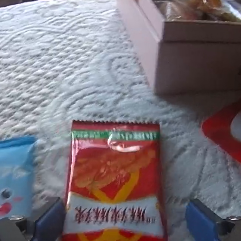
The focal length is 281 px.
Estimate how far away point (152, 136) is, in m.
0.187
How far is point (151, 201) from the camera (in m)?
0.151
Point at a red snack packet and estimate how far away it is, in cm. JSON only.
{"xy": [116, 190], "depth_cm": 15.4}
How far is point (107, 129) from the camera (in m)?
0.187
